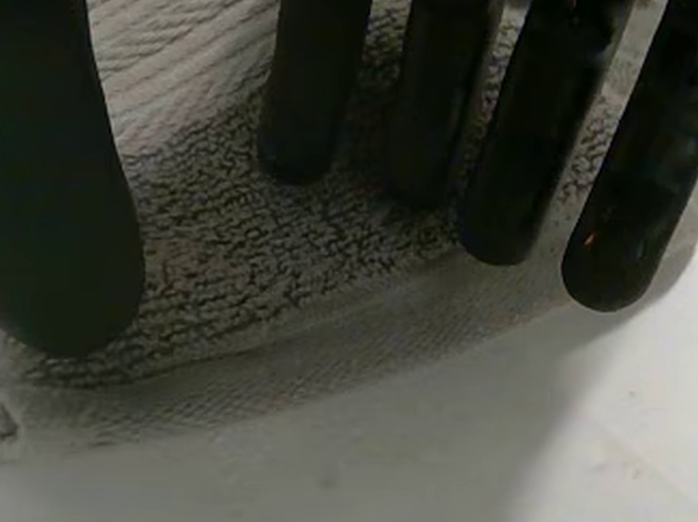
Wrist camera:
Please estimate how far point (x=613, y=420) lies from point (x=681, y=407). Answer in cm. A rough figure will do. Spell it out.
Answer:
Three centimetres.
Measure how far point (x=686, y=347) and point (x=662, y=441) are from each other. Answer in cm. A rough figure will do. Spell it out.
Answer:
Four centimetres.
Need depth of point (x=538, y=518) from the camera. Answer in cm. A rough figure will do. Spell it out.
Answer:
Twenty-three centimetres.
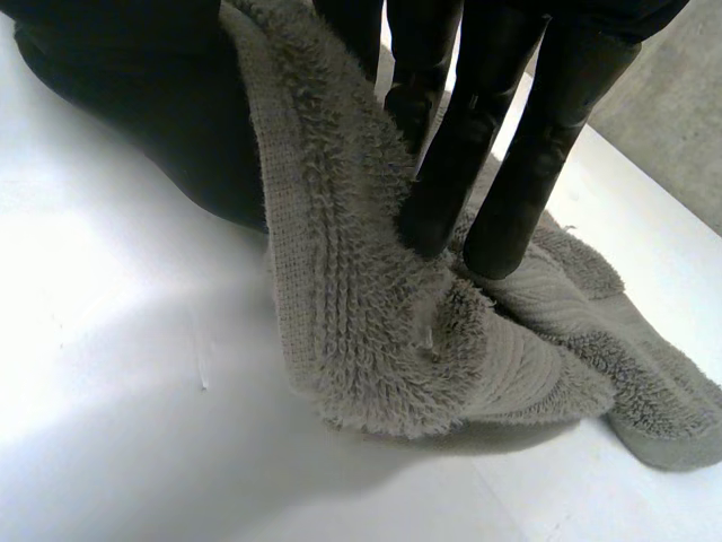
Please estimate how far point (x=607, y=202) lies from point (x=660, y=50). Answer in cm. A rough figure will do. Spell it out.
Answer:
Twenty-four centimetres.
Measure how far point (x=293, y=470) and point (x=123, y=490) are from each other. Answer in cm. A rough figure will do. Spell it out.
Answer:
Seven centimetres.
Need depth of point (x=407, y=504) from the camera. Answer in cm. A rough figure will do. Spell it out.
Answer:
Twenty-one centimetres.
